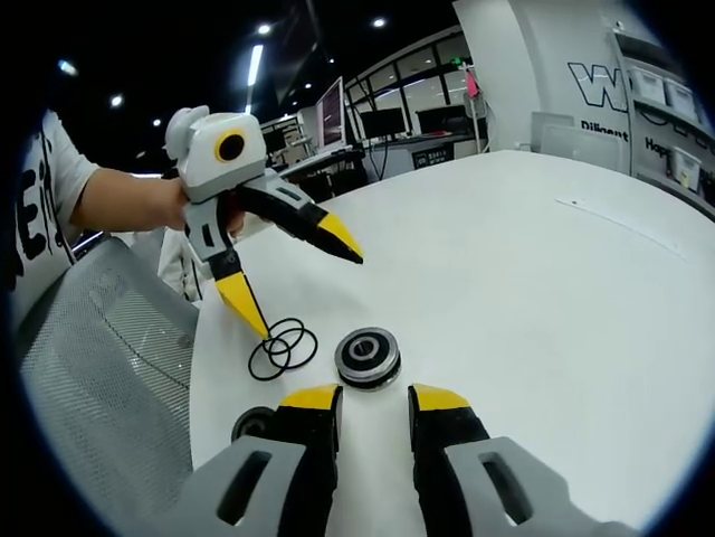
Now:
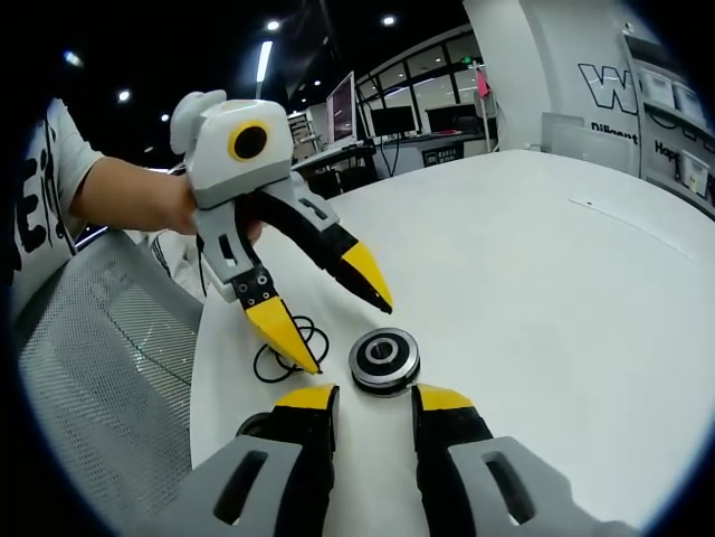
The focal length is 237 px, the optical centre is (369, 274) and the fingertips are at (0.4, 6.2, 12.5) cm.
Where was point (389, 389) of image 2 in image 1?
[371, 383]
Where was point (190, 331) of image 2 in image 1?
[187, 337]
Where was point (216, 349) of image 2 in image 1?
[211, 349]
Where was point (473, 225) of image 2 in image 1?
[458, 227]
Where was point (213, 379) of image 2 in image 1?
[210, 378]
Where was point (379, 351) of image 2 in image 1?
[361, 349]
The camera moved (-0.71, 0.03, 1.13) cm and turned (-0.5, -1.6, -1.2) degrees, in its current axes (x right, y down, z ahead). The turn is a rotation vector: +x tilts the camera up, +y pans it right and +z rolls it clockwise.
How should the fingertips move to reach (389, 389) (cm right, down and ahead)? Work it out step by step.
In image 1: (371, 383)
Lens distortion: too large to triangulate
Depth by eye ≈ 12.0 cm
Right of the camera ≈ 1.1 cm
Down from the camera ≈ 6.3 cm
From the fingertips = (right, down, depth) − fingertips = (1.1, 6.3, 12.0) − (0.4, 6.2, 12.5) = (0.7, 0.1, -0.5) cm
Between the fingers? yes
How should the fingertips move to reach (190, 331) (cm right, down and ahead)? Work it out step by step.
In image 1: (187, 337)
Lens distortion: too large to triangulate
Depth by eye ≈ 24.2 cm
Right of the camera ≈ -23.8 cm
Down from the camera ≈ 7.5 cm
From the fingertips = (right, down, depth) − fingertips = (-23.8, 7.5, 24.2) − (0.4, 6.2, 12.5) = (-24.2, 1.3, 11.7) cm
Between the fingers? no
